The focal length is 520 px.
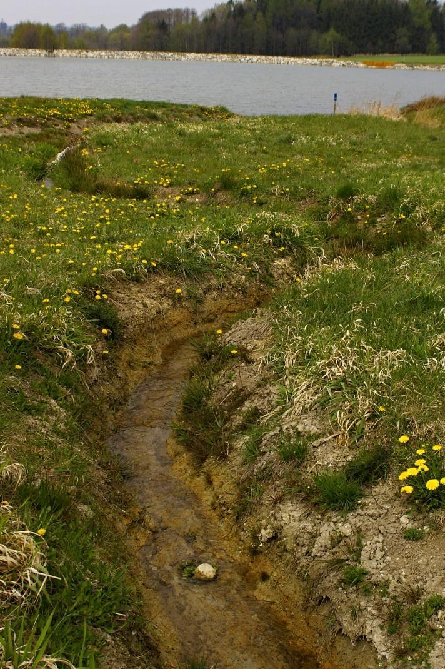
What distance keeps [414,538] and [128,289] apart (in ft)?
18.5

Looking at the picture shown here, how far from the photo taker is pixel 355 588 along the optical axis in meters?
4.19

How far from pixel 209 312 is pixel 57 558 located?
542 cm

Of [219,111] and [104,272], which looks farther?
[219,111]

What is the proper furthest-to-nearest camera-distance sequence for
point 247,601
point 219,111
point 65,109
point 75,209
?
point 219,111 → point 65,109 → point 75,209 → point 247,601

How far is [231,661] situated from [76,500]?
5.85ft

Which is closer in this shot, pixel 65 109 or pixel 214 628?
pixel 214 628

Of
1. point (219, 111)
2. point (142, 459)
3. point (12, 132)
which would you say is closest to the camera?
point (142, 459)

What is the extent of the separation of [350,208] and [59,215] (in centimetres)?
630

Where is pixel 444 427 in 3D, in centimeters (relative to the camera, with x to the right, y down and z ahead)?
(199, 83, 470)

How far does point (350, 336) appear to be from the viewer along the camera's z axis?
624 cm

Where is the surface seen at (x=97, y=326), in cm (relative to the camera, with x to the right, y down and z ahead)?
(-174, -12, 736)

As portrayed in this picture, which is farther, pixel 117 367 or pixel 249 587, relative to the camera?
pixel 117 367

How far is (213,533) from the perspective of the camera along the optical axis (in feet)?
17.0

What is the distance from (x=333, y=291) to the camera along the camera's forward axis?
7.60 meters

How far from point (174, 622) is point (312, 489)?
5.35ft

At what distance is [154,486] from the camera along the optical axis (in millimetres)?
5701

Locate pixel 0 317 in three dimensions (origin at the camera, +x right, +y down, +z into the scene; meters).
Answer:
(-2.61, -0.20, 6.24)

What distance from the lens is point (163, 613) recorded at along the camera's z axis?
431cm

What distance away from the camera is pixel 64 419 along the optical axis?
5635mm

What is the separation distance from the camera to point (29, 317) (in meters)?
6.38

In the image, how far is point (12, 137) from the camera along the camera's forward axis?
54.1ft

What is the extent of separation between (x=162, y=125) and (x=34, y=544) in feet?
61.9
